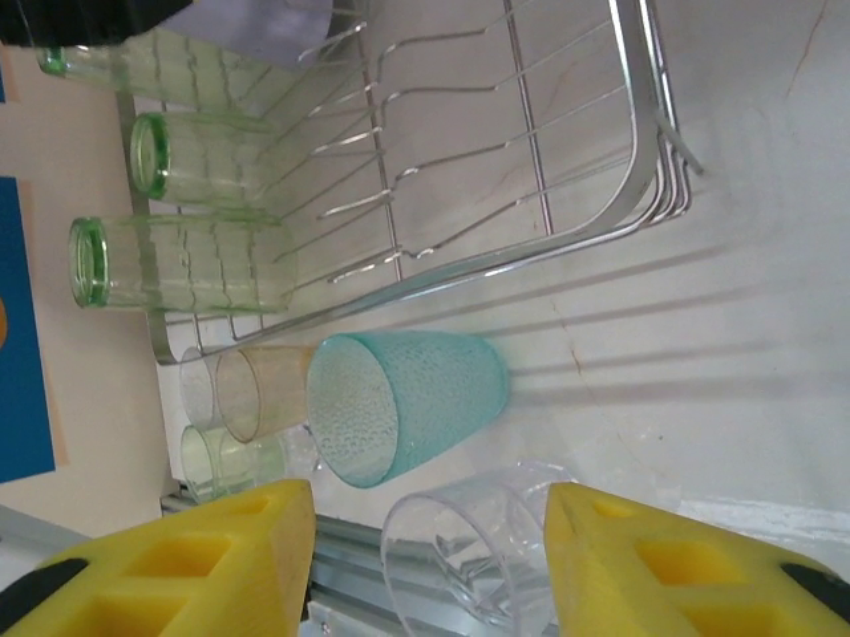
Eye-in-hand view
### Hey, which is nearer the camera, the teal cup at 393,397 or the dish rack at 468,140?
the teal cup

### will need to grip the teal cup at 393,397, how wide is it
roughly 6.7 centimeters

